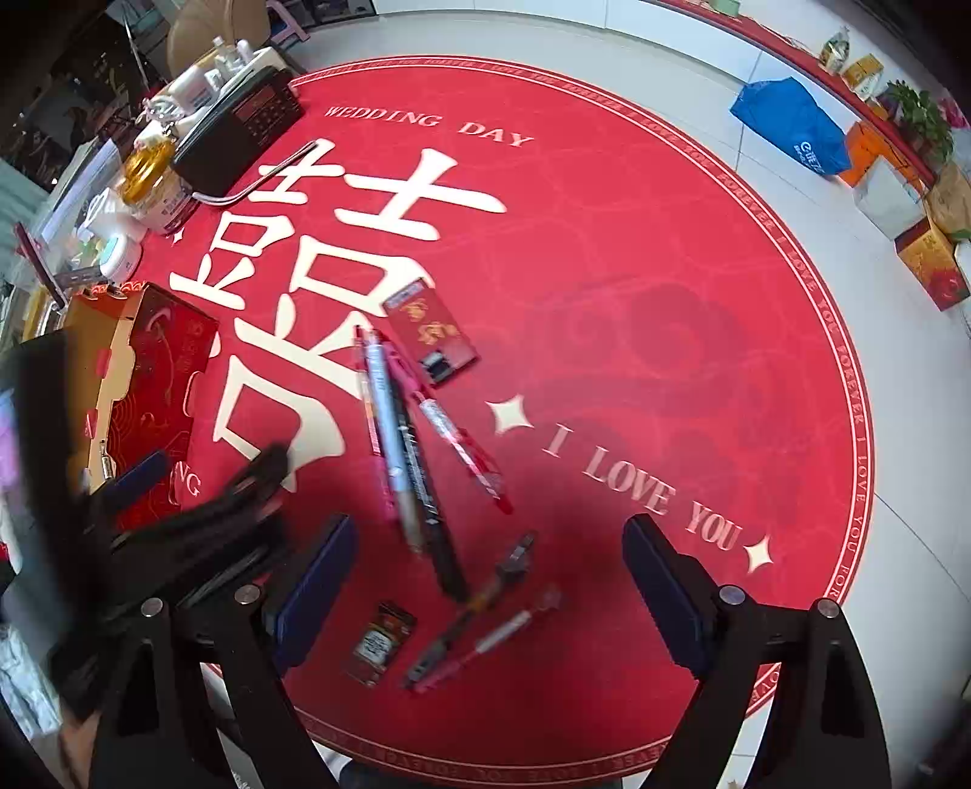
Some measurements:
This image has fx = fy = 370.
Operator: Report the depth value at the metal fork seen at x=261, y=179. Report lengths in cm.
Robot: About 27.7cm.
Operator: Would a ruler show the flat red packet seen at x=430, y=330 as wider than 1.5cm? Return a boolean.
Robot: True
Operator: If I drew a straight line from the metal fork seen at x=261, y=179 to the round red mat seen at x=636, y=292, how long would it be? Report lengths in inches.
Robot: I'd say 14.7in.
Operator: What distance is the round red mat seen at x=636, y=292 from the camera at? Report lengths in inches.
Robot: It's about 8.9in away.
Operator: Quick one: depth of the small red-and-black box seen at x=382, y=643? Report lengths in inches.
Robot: Estimated at 7.7in.
